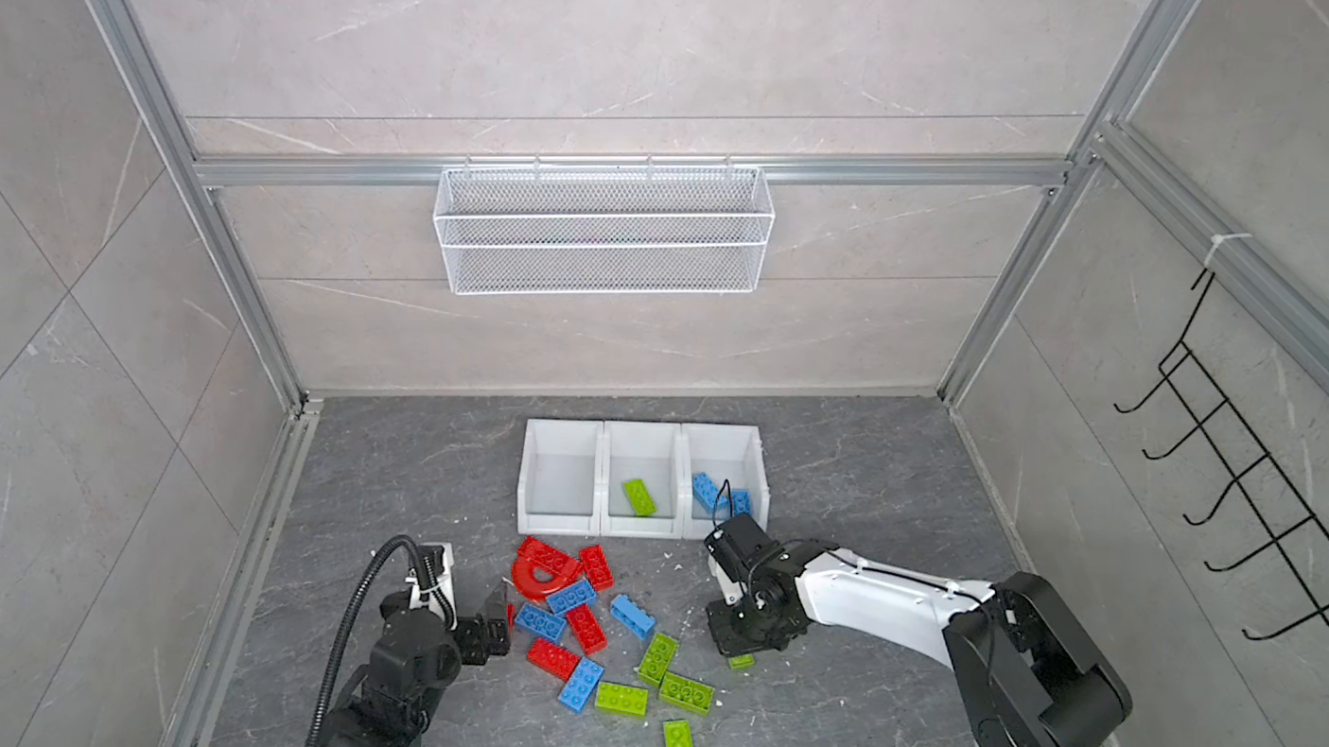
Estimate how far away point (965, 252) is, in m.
1.06
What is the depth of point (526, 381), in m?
1.26
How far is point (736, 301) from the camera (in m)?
1.12
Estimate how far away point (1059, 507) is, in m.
1.00
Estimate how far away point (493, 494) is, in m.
1.10
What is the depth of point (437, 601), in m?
0.70
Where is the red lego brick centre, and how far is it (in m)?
(580, 617), 0.936 m
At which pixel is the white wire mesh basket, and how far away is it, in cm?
(705, 239), 89.7 cm
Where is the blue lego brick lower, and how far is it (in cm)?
(577, 688), 88.1 cm
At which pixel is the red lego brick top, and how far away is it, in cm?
(594, 559), 99.9 cm
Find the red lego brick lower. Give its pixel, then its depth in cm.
(553, 658), 90.1 cm
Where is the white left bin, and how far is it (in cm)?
(559, 491), 108.8 cm
